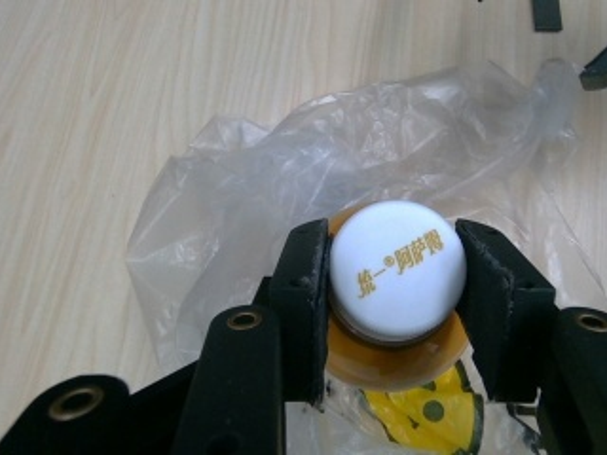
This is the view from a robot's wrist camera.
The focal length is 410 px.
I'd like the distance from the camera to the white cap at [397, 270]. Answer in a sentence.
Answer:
Looking through the camera, the white cap at [397, 270] is about 0.091 m away.
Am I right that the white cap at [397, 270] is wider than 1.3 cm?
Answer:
Yes.
